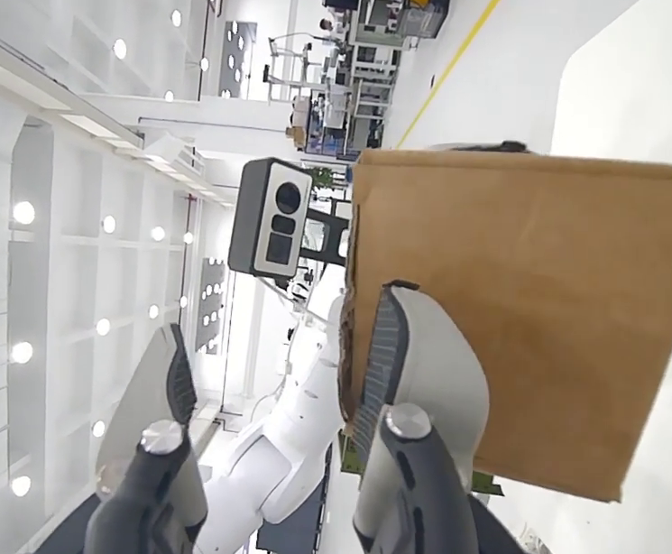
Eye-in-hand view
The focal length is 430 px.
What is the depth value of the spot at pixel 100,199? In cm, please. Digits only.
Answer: 469.1
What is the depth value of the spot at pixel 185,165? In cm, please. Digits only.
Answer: 480.8
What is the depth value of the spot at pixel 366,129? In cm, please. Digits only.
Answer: 433.3
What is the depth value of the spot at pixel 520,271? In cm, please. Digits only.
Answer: 14.3
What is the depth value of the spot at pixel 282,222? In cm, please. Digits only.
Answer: 25.2
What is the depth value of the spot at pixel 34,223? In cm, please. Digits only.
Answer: 407.5
